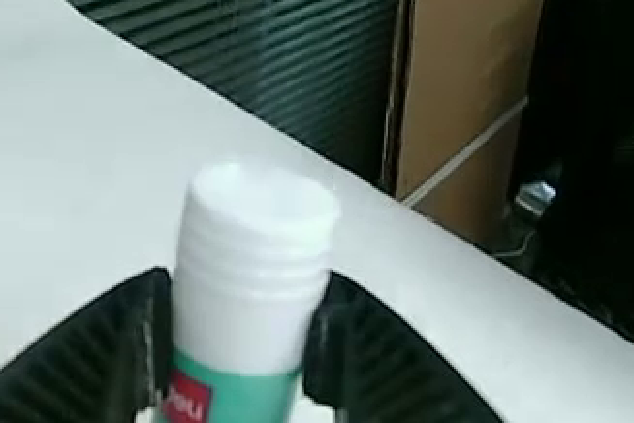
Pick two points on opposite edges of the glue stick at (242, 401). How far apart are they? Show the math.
True size: about 2.0 cm
Opposite edges: (168, 390), (289, 409)
Size in pixels = sqrt((289 - 168)^2 + (409 - 390)^2) = 122 px
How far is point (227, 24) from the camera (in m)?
1.111
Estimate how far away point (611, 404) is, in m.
0.464
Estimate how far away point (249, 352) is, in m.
0.132
